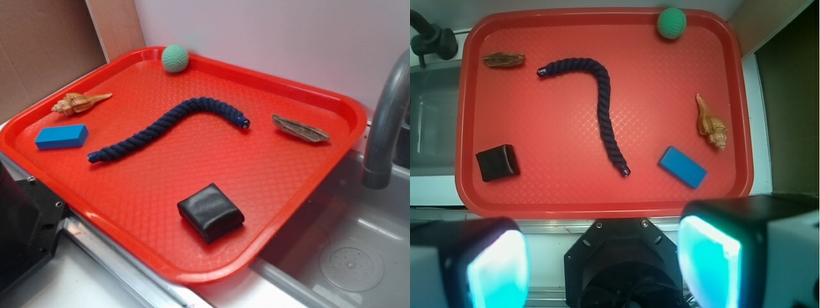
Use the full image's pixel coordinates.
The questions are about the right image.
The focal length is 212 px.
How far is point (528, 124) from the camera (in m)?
0.29
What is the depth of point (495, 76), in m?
0.30
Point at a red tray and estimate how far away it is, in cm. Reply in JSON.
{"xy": [570, 192], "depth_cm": 28.3}
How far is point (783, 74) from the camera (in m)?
0.26
